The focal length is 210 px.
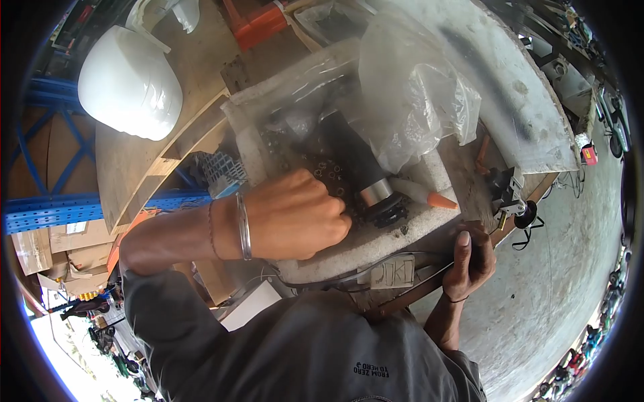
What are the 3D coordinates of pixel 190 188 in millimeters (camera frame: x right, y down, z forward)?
(-1044, -87, 1390)

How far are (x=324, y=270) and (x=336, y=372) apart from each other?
5.06 inches

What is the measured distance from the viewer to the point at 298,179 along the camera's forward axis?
7.12 inches

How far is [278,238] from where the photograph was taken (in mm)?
158

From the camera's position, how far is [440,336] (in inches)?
11.78

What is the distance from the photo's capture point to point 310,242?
0.171 meters

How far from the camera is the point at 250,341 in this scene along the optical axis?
8.34 inches

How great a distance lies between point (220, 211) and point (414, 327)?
1.160 feet

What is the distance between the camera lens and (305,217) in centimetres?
16.5

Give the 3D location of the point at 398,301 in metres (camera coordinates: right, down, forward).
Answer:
(0.125, 0.168, 0.294)

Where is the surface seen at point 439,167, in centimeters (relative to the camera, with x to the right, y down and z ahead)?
(11.8, -3.2, 18.4)

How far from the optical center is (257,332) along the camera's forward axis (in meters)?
0.235

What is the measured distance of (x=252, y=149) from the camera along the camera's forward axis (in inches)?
8.38

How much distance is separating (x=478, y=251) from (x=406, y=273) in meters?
0.103

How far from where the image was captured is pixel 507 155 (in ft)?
0.732
